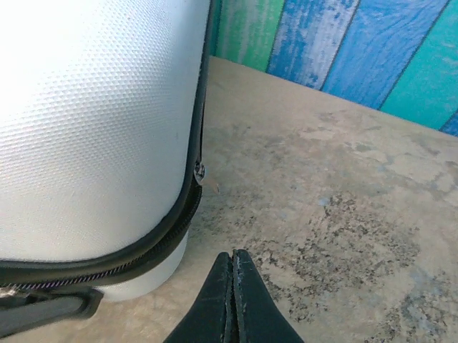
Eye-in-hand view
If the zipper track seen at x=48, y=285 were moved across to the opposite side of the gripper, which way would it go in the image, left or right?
Right.
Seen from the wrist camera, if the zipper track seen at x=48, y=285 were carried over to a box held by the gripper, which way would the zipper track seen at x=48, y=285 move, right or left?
Right.
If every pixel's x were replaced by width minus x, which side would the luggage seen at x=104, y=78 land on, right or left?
Right.
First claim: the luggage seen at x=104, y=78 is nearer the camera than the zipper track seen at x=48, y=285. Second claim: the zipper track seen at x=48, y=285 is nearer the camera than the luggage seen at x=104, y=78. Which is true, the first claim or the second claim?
The first claim.
